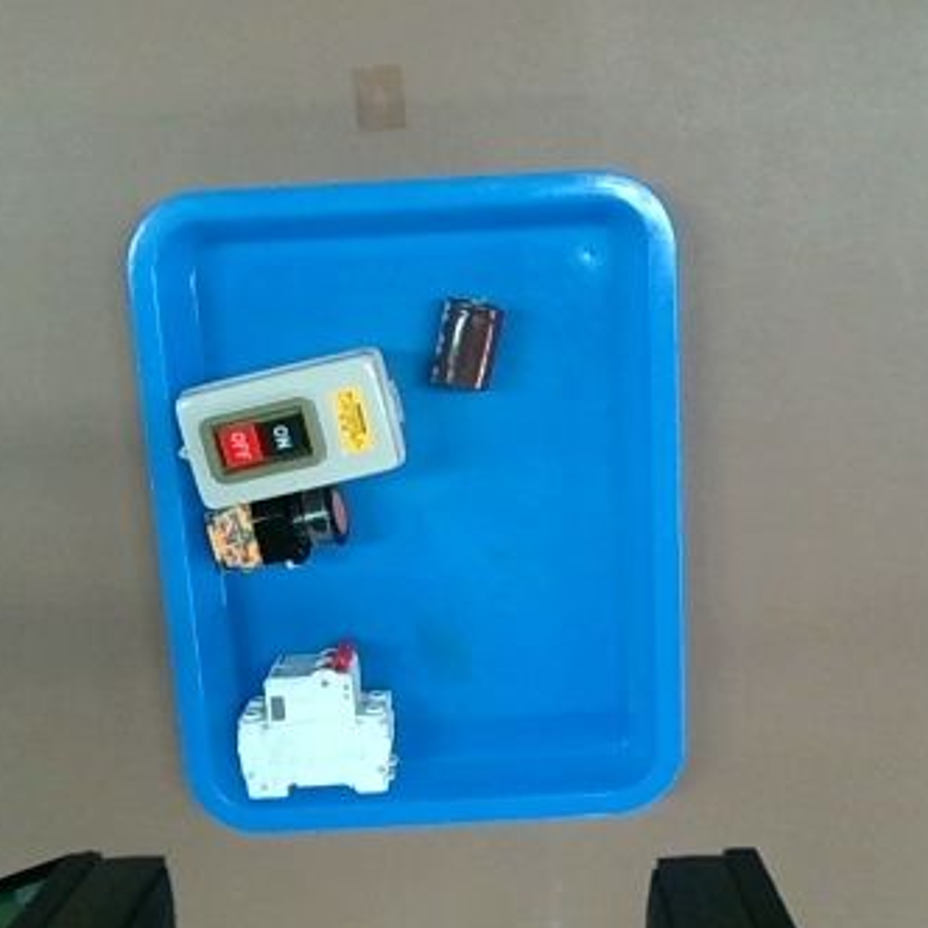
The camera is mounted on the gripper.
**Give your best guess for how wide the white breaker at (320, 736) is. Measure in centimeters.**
7.9 centimeters

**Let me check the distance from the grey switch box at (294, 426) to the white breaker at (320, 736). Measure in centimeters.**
16.5 centimeters

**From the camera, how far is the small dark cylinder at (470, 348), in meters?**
0.530 meters

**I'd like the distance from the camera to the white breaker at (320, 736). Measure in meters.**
0.559 meters

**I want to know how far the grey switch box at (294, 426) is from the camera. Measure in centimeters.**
50.8 centimeters

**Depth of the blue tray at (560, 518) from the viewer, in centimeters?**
57.4 centimeters

